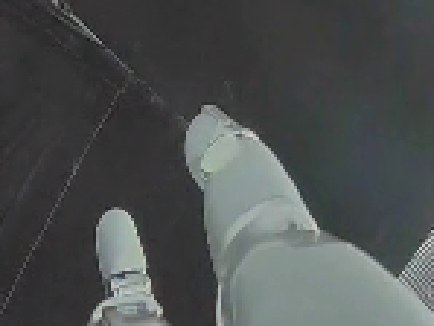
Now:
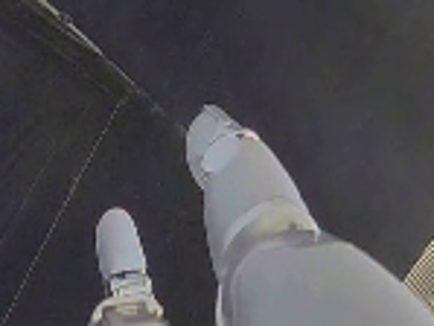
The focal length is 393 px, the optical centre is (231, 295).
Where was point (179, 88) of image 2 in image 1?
[178, 79]
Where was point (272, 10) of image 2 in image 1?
[272, 1]
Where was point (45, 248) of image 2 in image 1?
[42, 238]
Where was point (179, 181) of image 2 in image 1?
[177, 173]
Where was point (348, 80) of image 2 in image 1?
[347, 72]
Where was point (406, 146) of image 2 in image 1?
[405, 140]
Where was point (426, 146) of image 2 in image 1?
[425, 141]
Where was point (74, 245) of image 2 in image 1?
[71, 236]
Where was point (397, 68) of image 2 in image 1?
[397, 61]
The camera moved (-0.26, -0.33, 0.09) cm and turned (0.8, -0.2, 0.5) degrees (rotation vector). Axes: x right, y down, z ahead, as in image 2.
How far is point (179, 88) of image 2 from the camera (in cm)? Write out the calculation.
In image 1: (178, 79)
Lens distortion: too large to triangulate
Depth ≈ 92.1 cm
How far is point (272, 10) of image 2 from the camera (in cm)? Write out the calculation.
In image 1: (272, 1)
Lens distortion: too large to triangulate
Depth ≈ 84.4 cm
